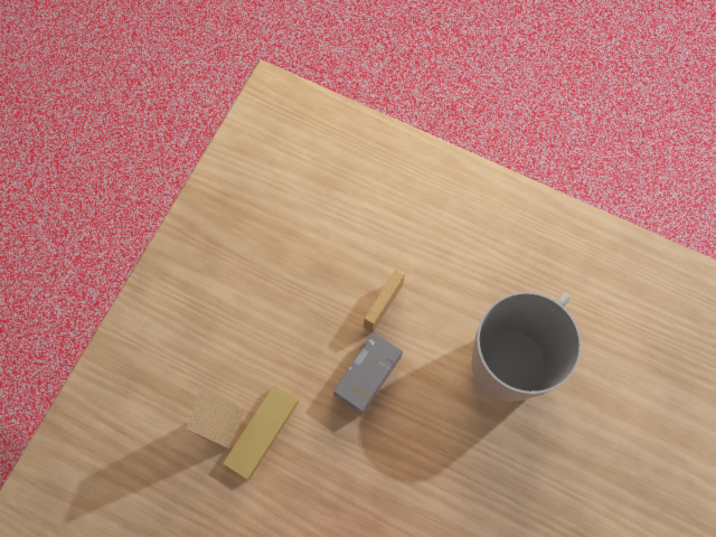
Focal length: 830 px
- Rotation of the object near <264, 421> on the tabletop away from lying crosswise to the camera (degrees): 58°
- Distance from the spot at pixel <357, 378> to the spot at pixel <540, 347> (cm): 19.8 cm
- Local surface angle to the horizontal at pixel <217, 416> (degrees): 79°
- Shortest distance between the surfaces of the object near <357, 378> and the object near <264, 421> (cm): 3.7 cm
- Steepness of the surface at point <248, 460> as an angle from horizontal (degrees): 0°
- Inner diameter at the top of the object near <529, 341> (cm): 9.3 cm
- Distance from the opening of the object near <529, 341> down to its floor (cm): 10.9 cm
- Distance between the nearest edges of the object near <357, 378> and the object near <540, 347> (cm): 7.1 cm
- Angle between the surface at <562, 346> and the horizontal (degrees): 85°
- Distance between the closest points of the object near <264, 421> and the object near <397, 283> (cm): 10.4 cm
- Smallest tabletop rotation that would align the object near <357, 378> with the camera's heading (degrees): 35°
